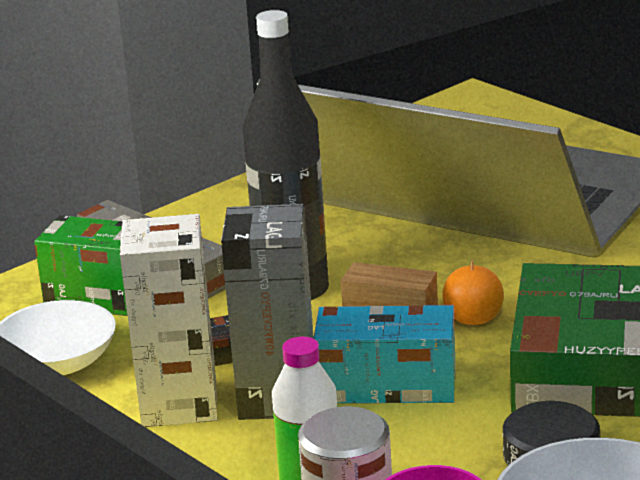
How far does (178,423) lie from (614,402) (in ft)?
1.316

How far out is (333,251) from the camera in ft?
6.693

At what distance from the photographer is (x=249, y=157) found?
1.885m

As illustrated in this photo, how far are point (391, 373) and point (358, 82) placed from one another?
298.7cm

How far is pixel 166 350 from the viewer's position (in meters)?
1.711

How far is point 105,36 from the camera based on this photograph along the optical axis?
2.745 meters

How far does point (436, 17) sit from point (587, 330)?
325.6cm

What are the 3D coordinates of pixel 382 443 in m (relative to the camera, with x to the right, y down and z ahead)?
(0.050, 0.163, 1.506)

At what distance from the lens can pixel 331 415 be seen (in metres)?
1.541

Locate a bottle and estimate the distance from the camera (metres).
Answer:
(285, 144), 1.859 metres

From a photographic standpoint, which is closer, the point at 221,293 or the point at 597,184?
the point at 221,293

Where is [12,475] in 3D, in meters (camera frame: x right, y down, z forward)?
(-0.196, 0.150, 1.199)

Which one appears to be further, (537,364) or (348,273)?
(348,273)

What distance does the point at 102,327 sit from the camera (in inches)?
73.96

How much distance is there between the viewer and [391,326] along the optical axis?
1.747 m

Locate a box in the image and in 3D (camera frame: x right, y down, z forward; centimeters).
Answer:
(264,297), at (-5.0, 5.2, 168.8)

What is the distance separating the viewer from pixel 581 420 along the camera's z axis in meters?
1.648

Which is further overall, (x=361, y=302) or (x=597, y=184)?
(x=597, y=184)

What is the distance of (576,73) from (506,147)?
2825 millimetres
